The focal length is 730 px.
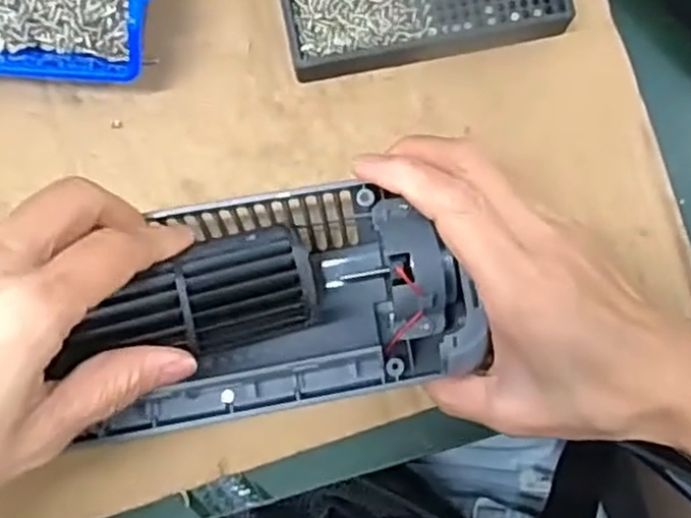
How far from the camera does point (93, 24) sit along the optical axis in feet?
1.126

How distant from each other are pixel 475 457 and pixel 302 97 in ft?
0.957

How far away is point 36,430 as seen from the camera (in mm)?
240

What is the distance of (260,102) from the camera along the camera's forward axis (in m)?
0.355

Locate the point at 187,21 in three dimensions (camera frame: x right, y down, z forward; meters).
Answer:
(-0.075, -0.115, 0.355)

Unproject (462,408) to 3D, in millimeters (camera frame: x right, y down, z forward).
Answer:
(49, 59, 299)

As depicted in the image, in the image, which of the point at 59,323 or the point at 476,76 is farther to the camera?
the point at 476,76

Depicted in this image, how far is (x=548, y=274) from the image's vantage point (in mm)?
260

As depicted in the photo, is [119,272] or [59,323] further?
[119,272]

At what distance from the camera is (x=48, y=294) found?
0.225 m

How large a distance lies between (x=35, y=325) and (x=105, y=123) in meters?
0.156

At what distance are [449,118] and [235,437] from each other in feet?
0.589

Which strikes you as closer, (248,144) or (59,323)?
(59,323)

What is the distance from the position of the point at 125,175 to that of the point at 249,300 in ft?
0.358

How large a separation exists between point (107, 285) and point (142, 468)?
131 mm

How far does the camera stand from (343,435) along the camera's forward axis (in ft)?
1.150

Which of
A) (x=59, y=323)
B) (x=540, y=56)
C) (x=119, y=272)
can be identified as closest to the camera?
(x=59, y=323)

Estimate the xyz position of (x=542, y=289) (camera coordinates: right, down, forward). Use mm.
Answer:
(71, 10, 258)

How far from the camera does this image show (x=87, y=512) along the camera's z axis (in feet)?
1.152

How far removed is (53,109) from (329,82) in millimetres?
128

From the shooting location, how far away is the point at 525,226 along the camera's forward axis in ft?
0.873

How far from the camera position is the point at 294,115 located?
355mm

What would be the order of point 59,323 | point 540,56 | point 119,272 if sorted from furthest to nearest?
1. point 540,56
2. point 119,272
3. point 59,323
